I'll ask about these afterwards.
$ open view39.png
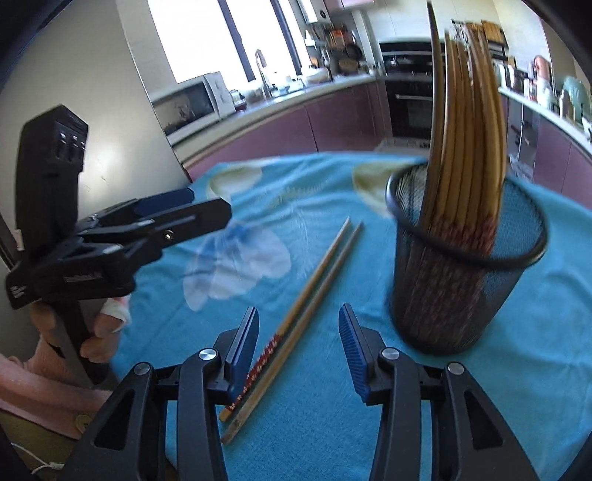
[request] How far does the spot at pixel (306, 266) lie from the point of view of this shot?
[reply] 21.2cm or so.
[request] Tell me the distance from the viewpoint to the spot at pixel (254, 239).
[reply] The spot at pixel (254, 239) sits about 26.2cm away.
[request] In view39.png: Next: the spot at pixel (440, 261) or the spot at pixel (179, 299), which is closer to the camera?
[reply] It looks like the spot at pixel (440, 261) is nearer.
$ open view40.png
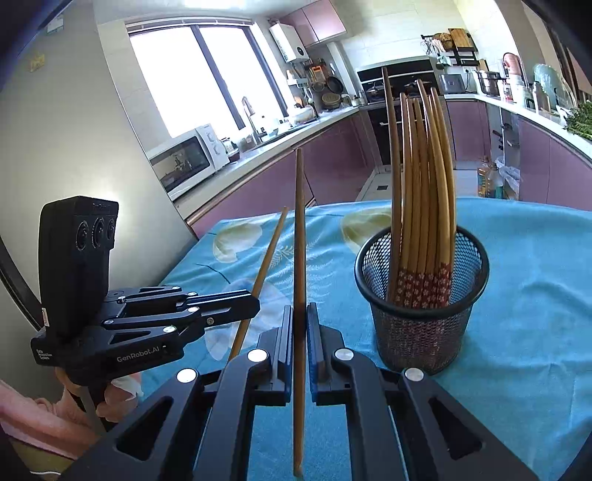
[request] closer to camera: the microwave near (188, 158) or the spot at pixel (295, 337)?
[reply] The spot at pixel (295, 337) is closer.
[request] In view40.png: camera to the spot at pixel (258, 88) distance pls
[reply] Close to 173.5cm.
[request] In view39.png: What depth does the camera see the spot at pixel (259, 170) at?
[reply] Close to 39.0cm.
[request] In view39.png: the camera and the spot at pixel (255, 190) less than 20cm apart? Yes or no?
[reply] No
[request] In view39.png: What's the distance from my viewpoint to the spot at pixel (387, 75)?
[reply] About 152.6cm.
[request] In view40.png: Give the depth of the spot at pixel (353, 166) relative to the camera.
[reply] 179.3cm.
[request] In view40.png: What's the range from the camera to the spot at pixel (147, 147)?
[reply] Roughly 94.5cm from the viewpoint.
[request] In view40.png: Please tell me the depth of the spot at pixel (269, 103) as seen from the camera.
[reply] It's roughly 189.2cm from the lens.
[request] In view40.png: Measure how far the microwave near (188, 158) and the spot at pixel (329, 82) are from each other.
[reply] Roughly 224.8cm.
